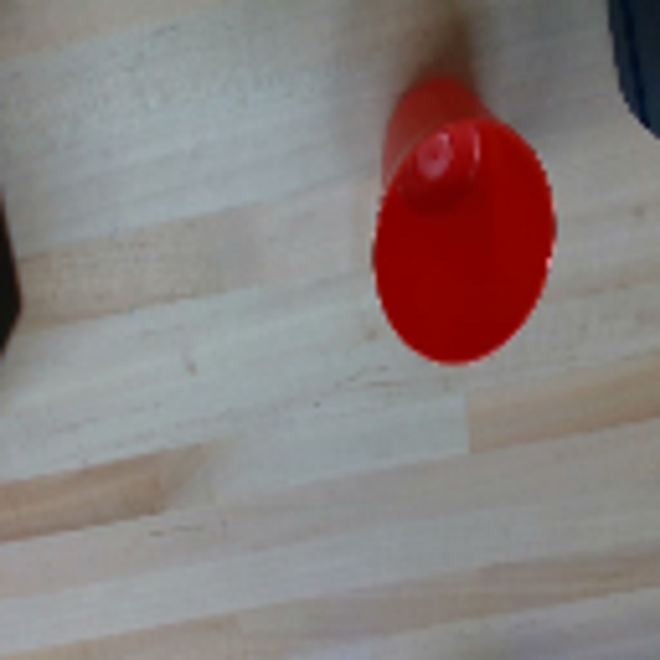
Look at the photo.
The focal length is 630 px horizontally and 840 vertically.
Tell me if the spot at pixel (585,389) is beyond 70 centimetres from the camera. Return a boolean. false
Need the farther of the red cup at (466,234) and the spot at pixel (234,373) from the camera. the spot at pixel (234,373)
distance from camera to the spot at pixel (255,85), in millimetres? 325 millimetres
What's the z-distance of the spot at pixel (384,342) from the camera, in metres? 0.374 metres
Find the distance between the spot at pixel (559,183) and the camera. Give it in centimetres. 34.5 centimetres
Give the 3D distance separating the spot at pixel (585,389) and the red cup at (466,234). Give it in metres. 0.119 metres
